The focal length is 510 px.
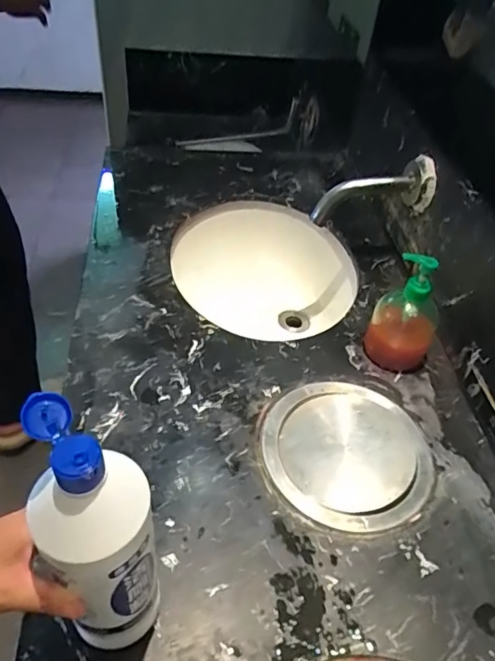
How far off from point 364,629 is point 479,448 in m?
0.266

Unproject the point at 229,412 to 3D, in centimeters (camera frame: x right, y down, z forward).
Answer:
(-2.2, 10.3, 64.1)

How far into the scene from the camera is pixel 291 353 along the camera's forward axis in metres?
0.716

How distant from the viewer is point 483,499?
1.916 feet

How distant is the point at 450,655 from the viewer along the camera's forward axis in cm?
46.9

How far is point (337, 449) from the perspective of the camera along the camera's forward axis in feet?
2.017

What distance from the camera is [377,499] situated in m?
0.568

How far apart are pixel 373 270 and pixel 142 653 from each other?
24.95 inches

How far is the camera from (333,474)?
59.3cm

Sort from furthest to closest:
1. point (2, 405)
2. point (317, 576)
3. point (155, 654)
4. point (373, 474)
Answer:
point (2, 405)
point (373, 474)
point (317, 576)
point (155, 654)

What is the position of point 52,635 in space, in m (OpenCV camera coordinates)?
(-0.174, 0.271, 0.456)

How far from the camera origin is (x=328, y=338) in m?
0.748

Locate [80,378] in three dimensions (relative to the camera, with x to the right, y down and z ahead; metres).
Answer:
(-0.213, 0.061, 0.653)

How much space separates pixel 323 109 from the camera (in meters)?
1.391

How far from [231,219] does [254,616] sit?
27.73 inches

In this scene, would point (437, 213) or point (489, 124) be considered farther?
point (489, 124)

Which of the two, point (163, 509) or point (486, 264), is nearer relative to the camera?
point (163, 509)

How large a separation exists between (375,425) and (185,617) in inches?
12.10

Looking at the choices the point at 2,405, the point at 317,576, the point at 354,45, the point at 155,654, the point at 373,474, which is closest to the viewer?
the point at 155,654

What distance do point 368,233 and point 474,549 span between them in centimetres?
55.6

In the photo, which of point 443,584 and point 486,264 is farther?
point 486,264

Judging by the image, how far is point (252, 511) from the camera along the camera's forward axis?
552 millimetres

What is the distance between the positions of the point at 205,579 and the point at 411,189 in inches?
24.59
